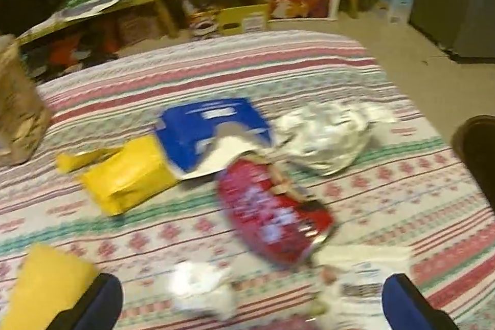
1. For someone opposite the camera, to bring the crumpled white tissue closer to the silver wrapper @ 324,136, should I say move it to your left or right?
Left
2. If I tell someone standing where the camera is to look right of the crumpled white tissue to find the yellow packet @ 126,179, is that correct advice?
No
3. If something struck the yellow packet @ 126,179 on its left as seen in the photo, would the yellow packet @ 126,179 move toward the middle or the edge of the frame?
The middle
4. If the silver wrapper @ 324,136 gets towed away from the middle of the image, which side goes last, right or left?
Left
